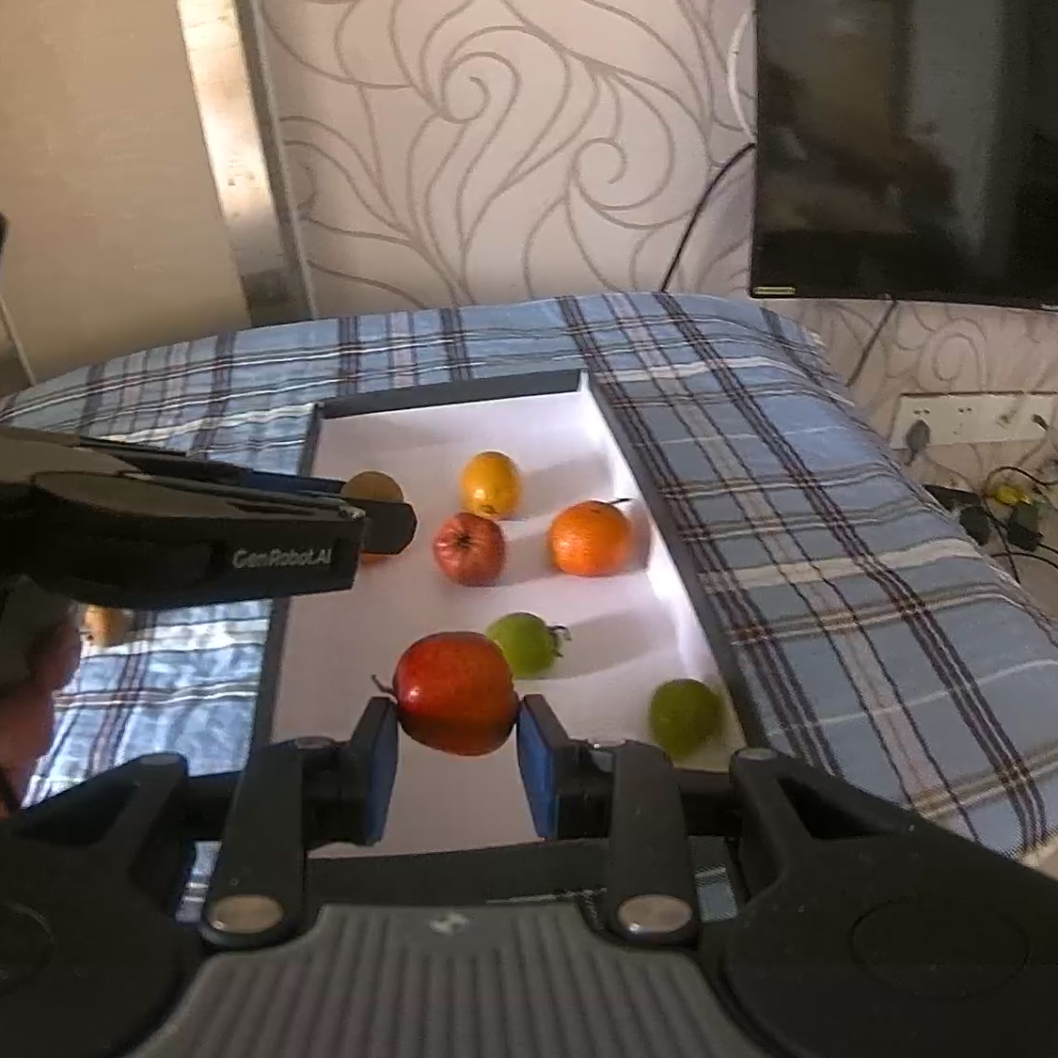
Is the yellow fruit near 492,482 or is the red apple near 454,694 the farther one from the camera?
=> I'd go with the yellow fruit.
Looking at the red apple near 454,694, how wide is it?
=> I'd put it at 2.5 centimeters.
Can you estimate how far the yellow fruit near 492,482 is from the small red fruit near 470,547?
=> Somewhere around 5.7 centimeters.
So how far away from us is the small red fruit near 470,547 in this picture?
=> The depth is 30.9 centimeters.
